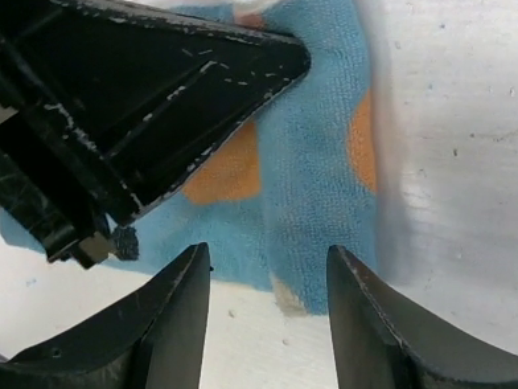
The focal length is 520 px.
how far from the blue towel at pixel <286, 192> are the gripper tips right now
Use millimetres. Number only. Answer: 44
